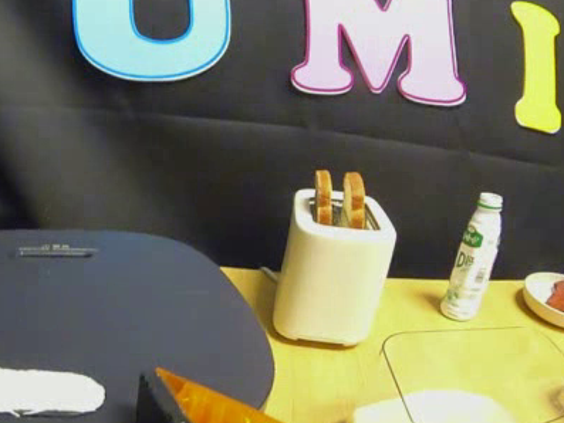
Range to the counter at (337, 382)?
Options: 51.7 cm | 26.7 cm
51.7 cm
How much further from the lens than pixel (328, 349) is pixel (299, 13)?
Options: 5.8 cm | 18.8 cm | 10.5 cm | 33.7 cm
18.8 cm
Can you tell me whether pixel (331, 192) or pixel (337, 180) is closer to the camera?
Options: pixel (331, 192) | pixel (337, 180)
pixel (331, 192)
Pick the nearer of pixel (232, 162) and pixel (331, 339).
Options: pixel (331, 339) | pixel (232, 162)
pixel (331, 339)
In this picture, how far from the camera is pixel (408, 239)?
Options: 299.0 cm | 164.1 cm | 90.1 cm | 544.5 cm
90.1 cm
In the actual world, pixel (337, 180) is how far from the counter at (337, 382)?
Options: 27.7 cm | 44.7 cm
44.7 cm
